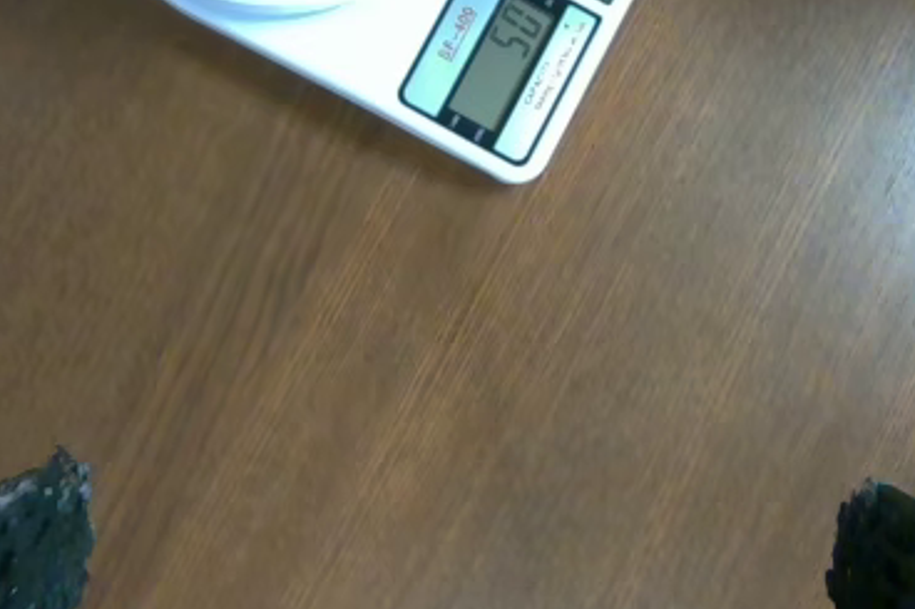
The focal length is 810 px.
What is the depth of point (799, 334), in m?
0.318
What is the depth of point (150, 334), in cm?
31.4
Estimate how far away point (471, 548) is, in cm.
30.7
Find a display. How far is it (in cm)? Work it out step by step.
Pixel: (520, 26)
Edge pixels: (470, 120), (534, 5)
Size in the image = √((534 − 470)² + (120 − 5)²) = 132 px
Physical size ≈ 5.2 cm
Distance from the camera = focal length × physical size / size in the image = 810 × 5.2 / 132 = 31.9 cm
